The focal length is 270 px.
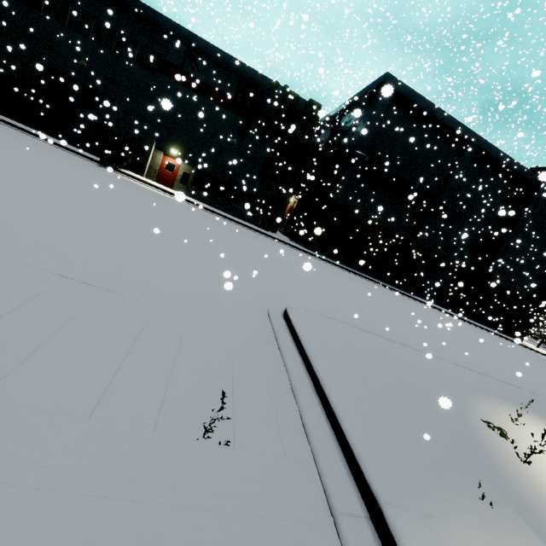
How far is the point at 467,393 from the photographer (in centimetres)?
680

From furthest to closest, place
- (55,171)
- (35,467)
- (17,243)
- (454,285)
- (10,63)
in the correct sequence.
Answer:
(454,285)
(10,63)
(55,171)
(17,243)
(35,467)

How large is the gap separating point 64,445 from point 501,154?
105 ft

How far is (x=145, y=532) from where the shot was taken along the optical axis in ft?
6.22

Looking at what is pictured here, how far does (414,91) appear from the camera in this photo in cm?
2288

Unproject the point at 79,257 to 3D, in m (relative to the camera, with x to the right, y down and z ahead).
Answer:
(-3.72, -0.30, 5.25)

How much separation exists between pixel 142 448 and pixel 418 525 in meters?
2.68

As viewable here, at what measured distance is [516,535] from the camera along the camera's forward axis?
301cm

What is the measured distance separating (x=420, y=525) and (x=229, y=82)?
25606 mm

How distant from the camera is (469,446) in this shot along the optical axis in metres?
4.39

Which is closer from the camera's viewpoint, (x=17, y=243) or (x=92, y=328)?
(x=92, y=328)

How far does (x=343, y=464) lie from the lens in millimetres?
3154

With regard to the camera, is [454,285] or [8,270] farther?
[454,285]

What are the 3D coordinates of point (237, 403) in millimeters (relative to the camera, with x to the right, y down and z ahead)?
(-446, 1639, 3439)

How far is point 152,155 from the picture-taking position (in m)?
21.7

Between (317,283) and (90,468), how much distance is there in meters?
11.7

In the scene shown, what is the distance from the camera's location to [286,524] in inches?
92.6

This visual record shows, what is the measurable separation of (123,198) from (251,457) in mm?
12572

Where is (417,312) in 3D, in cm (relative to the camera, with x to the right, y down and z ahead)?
(1025, 281, 1934)

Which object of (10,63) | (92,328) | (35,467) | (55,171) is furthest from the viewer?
(10,63)

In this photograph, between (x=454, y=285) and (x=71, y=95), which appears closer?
(x=71, y=95)

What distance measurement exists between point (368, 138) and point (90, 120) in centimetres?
2235

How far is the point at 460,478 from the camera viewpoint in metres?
3.52
